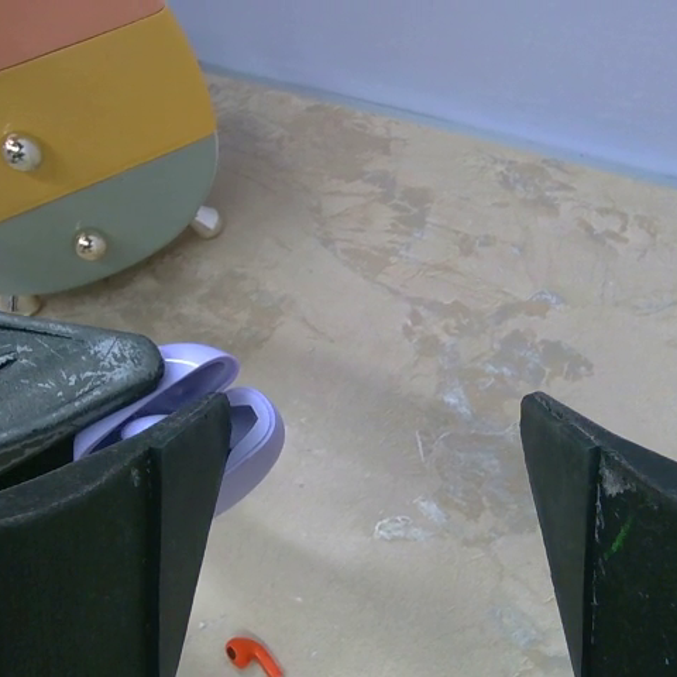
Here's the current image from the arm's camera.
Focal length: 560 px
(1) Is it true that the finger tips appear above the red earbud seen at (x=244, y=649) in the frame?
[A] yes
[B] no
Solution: A
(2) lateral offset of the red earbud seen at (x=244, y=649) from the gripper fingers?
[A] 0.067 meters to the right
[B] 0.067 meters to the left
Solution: B
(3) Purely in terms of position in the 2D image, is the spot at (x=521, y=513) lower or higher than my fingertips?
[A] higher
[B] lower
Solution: B
